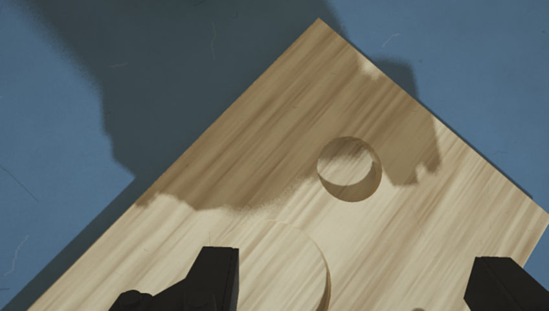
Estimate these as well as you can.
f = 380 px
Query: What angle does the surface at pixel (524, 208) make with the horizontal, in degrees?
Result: 0 degrees
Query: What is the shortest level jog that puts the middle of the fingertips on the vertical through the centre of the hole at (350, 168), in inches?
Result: 1.6 in
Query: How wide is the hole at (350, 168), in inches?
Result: 1.1 in
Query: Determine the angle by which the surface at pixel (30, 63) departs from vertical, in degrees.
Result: 90 degrees
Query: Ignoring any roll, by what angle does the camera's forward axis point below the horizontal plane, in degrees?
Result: 74 degrees
